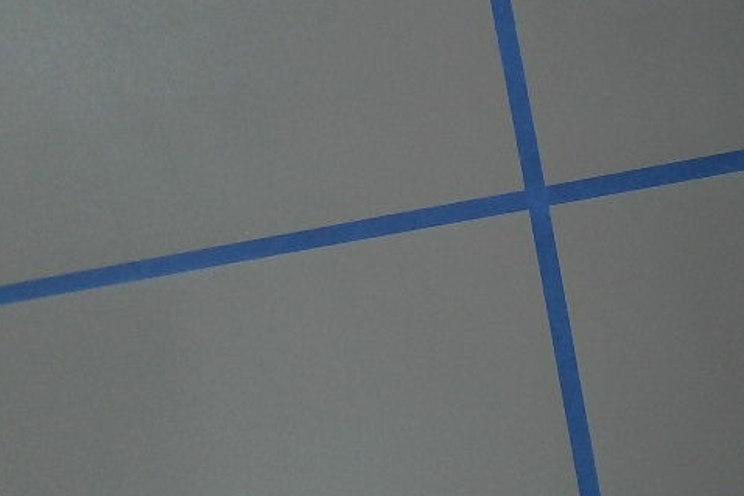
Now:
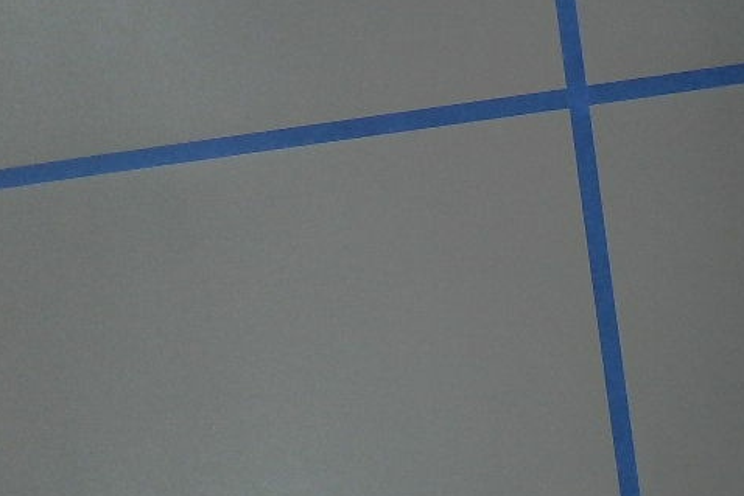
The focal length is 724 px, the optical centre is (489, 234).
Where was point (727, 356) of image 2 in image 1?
[709, 463]
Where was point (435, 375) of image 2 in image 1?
[404, 488]
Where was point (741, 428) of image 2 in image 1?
out of view
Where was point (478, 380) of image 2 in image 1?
[449, 492]
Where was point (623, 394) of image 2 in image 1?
out of view
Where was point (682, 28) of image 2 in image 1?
[641, 123]
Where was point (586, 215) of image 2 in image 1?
[552, 318]
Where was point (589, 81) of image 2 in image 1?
[547, 182]
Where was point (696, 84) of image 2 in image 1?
[659, 179]
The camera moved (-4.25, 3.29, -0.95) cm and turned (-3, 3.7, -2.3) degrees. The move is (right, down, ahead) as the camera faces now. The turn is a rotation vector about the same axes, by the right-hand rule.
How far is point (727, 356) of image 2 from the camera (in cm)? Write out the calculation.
In image 1: (709, 463)
Lens distortion: small
Corrected for the turn = (709, 463) rotated by (3, -3.7, 2.3) degrees = (648, 426)
Shift in x = 648 - 727 = -79 px
Pixels from centre = 648 - 489 = 159 px
Depth = (focal length × move right - pixels from centre × move ahead) / shift = (724 × (-4.25) - 159 × (-0.95)) / (-79) = (-3077 - (-151.05)) / (-79) = -2925.95 / (-79) = 37.0 cm
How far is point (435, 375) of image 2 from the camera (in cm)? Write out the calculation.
In image 1: (404, 488)
Lens distortion: small
Corrected for the turn = (404, 488) rotated by (3, -3.7, 2.3) degrees = (349, 444)
Shift in x = 349 - 435 = -86 px
Pixels from centre = 349 - 489 = -140 px
Depth = (focal length × move right - pixels from centre × move ahead) / shift = (724 × (-4.25) - (-140) × (-0.95)) / (-86) = (-3077 - 133) / (-86) = -3210 / (-86) = 37.3 cm
